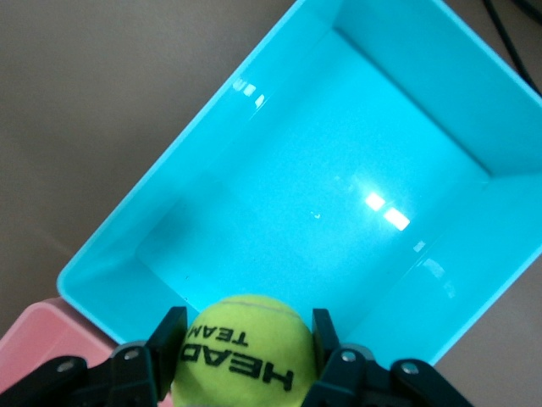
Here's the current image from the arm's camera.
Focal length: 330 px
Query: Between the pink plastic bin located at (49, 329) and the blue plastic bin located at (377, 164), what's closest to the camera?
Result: the pink plastic bin
